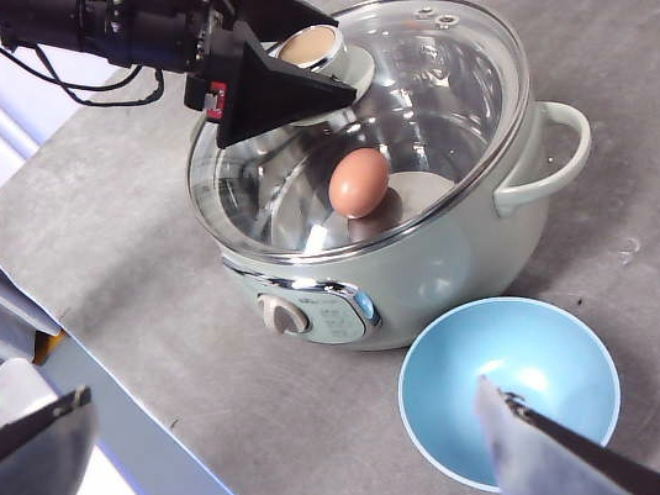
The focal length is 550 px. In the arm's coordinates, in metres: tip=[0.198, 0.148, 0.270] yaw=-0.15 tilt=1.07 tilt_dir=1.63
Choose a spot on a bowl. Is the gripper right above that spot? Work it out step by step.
Bowl: at (531, 346)
Where the gripper would land: below the image
Error right in the image ~ 0.081 m
Error up in the image ~ 0.134 m
Image right, in the arm's axes = (cos(yaw), sin(yaw)) = (cos(-0.15), sin(-0.15)) = (0.989, -0.149)
Image up, in the arm's axes = (-sin(yaw), cos(yaw)) = (0.149, 0.989)
Move = error right * image right + error up * image up = 0.081 * (0.989, -0.149) + 0.134 * (0.149, 0.989) = (0.100, 0.120) m
New position = tip + move = (0.198, 0.148) + (0.100, 0.120) = (0.298, 0.268) m
Length of the move = sqrt(0.100**2 + 0.120**2) = 0.156 m
Lined up (within 0.02 m)? 0.156 >= 0.02, so no
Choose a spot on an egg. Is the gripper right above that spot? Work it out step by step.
Egg: at (360, 175)
Where the gripper would land: below the image
Error right in the image ~ -0.004 m
Error up in the image ~ 0.262 m
Image right, in the arm's axes = (cos(yaw), sin(yaw)) = (cos(-0.15), sin(-0.15)) = (0.989, -0.149)
Image up, in the arm's axes = (-sin(yaw), cos(yaw)) = (0.149, 0.989)
Move = error right * image right + error up * image up = -0.004 * (0.989, -0.149) + 0.262 * (0.149, 0.989) = (0.035, 0.260) m
New position = tip + move = (0.198, 0.148) + (0.035, 0.260) = (0.233, 0.408) m
Length of the move = sqrt(0.035**2 + 0.260**2) = 0.262 m
Lined up (within 0.02 m)? 0.262 >= 0.02, so no
